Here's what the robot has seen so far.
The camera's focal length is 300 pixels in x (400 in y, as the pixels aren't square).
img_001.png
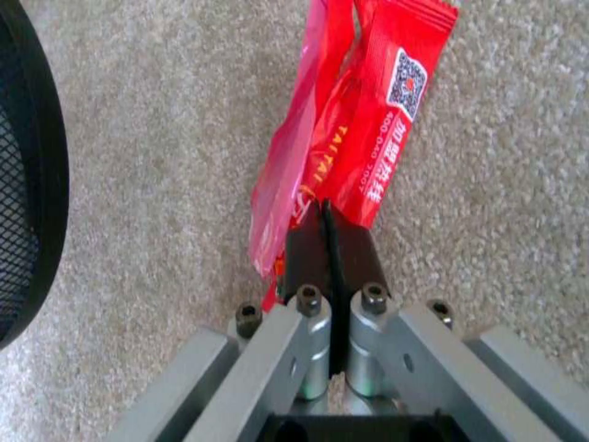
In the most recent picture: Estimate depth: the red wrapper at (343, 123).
13.9 cm or so.
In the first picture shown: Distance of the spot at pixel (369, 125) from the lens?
Somewhere near 13.5 cm.
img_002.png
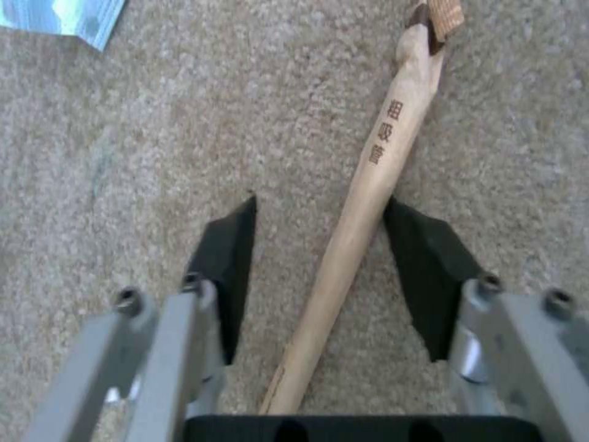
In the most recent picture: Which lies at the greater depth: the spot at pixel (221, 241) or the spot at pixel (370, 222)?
Looks like the spot at pixel (370, 222).
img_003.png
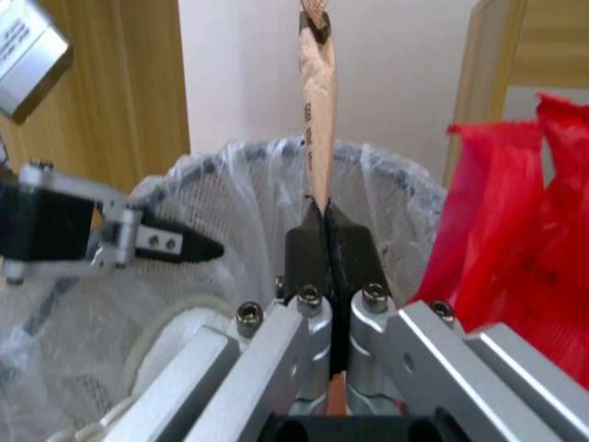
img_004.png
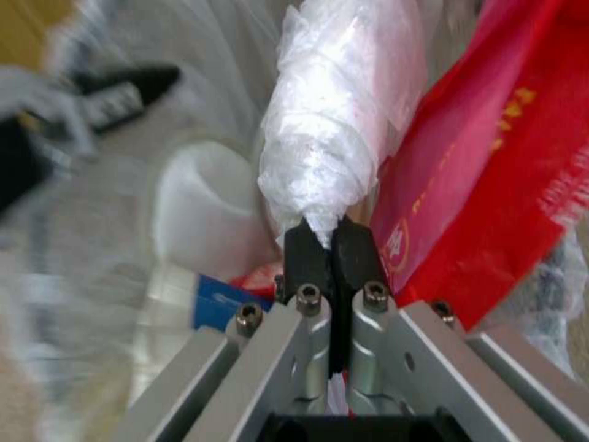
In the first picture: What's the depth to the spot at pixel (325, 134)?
14.1 cm from the camera.
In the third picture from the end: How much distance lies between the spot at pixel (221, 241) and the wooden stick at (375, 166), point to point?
Roughly 6.6 cm in a straight line.
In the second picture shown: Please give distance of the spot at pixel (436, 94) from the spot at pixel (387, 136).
About 2.6 cm, straight-line.
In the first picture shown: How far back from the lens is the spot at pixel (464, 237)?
The spot at pixel (464, 237) sits about 13.7 cm away.
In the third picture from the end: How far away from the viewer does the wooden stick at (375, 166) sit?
Approximately 12.2 cm.
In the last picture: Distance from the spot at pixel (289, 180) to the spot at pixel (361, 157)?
Best guess: 3.1 cm.
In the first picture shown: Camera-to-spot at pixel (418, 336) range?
It's 7.3 cm away.
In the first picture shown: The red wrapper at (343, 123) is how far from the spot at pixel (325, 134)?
Around 0.9 cm, point to point.
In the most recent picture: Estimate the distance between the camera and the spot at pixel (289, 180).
I'd say 12.7 cm.
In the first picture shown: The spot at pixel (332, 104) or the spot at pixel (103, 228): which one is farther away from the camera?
Looks like the spot at pixel (103, 228).
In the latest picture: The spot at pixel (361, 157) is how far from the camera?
Maybe 12.3 cm.
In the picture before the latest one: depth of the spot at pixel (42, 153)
47.3 cm or so.
